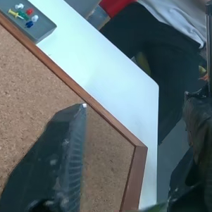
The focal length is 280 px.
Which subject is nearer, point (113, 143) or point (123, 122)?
point (113, 143)

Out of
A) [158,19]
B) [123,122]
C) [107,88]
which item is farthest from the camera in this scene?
[158,19]

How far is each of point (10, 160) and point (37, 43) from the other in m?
0.215

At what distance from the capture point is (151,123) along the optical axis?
0.464 m

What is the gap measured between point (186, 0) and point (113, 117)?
77.7 centimetres

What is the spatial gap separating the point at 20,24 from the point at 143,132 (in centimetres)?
23.5

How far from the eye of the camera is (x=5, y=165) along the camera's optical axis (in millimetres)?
198

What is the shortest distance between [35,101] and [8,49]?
0.075m

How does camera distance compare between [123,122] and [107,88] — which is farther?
[107,88]

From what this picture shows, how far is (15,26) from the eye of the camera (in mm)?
354

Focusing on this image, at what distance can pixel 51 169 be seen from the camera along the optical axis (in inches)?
2.62

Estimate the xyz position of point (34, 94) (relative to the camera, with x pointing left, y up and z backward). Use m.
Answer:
(0.071, 0.011, -0.275)

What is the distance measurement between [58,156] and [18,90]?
208 mm

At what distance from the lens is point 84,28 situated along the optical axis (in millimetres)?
573

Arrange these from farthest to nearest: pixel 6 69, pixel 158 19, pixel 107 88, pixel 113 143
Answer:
pixel 158 19 > pixel 107 88 > pixel 113 143 > pixel 6 69

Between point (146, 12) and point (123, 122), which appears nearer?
point (123, 122)

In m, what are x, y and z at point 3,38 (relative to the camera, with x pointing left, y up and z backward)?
(0.114, 0.075, -0.308)

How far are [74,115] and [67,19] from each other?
481 millimetres

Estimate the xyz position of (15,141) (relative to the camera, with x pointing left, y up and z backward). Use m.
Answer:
(0.070, -0.027, -0.218)

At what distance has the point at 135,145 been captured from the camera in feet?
1.121

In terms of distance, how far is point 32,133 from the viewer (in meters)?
0.236

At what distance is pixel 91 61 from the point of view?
470 millimetres

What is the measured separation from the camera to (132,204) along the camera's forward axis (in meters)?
0.261
